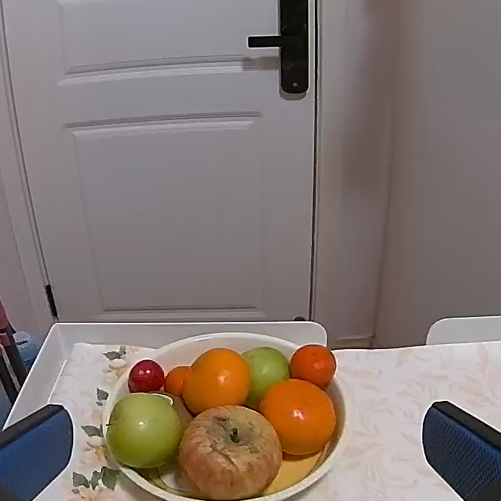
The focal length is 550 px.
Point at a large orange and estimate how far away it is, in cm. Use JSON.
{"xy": [297, 415], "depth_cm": 39.5}
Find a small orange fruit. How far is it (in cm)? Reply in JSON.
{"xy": [314, 364], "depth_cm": 43.6}
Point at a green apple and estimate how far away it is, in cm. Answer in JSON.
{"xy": [144, 429], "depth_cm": 36.0}
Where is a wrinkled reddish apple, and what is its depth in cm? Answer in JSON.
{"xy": [230, 451], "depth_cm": 34.5}
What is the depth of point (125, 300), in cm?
153.7
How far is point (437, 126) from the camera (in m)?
0.946
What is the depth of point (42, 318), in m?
1.548
